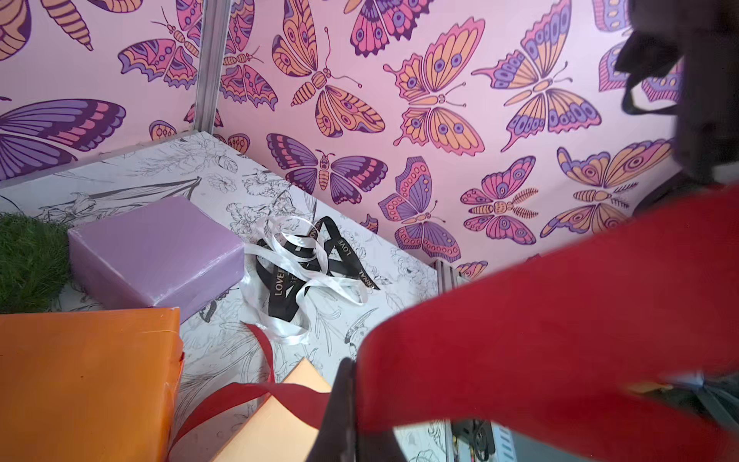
Panning which way, left or right, would bring the orange box at pixel (91, 368) through the centre of the view before it exits?
left
Moving the orange box at pixel (91, 368) which way, left or right, would make it more off-centre in the picture?
left
In a list sorted by increasing x-coordinate, would an object exactly at the image centre come before or after the lilac box at pixel (155, 255)?
after
